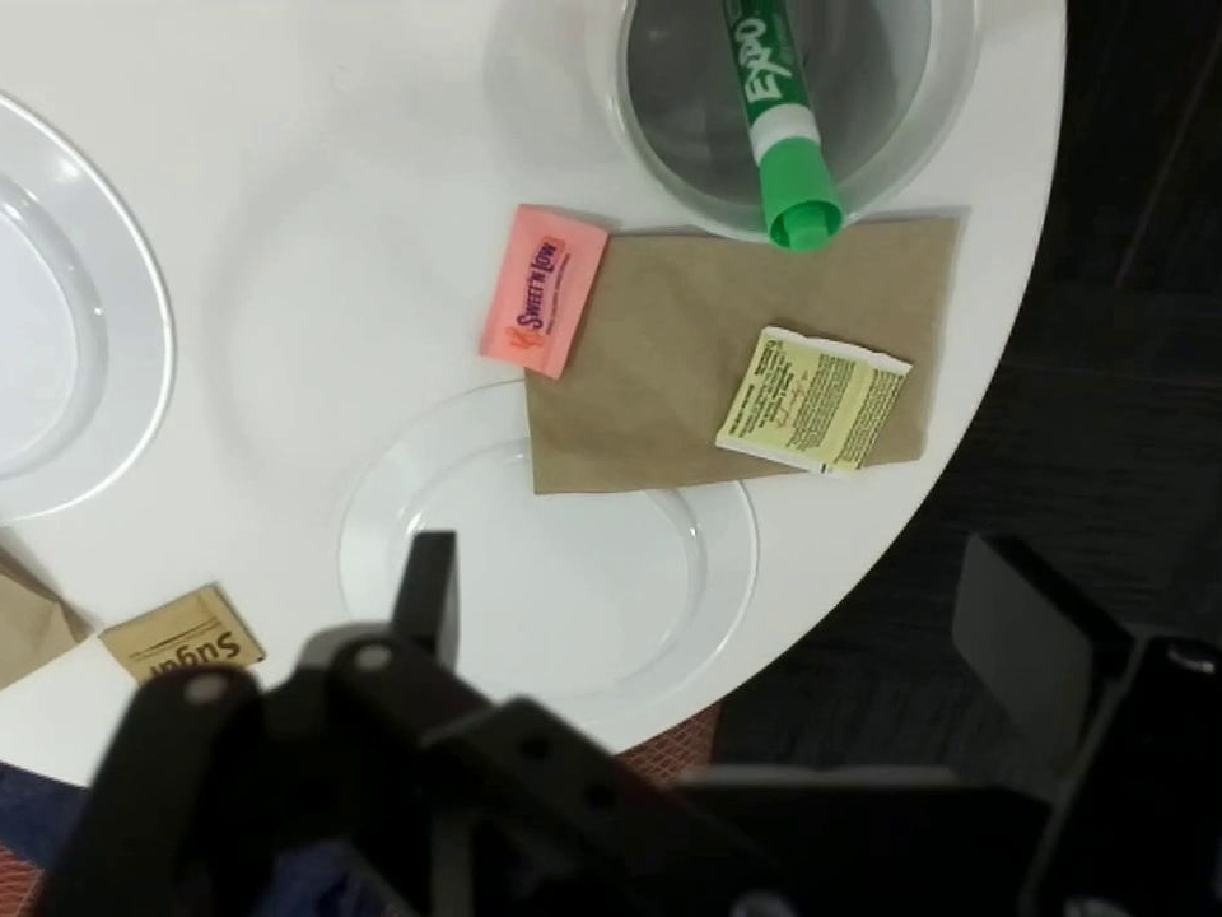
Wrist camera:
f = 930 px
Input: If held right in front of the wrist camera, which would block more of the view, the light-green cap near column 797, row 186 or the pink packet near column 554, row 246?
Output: the pink packet
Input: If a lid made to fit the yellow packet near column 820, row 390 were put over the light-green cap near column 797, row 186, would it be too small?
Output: no
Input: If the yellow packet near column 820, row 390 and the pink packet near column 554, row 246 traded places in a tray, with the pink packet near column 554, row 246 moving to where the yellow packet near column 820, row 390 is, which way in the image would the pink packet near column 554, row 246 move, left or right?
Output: right
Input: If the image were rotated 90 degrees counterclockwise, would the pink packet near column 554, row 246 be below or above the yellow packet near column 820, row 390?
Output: below
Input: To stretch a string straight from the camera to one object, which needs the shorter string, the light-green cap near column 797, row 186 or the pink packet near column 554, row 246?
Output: the light-green cap
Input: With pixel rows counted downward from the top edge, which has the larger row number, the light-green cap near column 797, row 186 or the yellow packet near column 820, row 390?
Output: the yellow packet
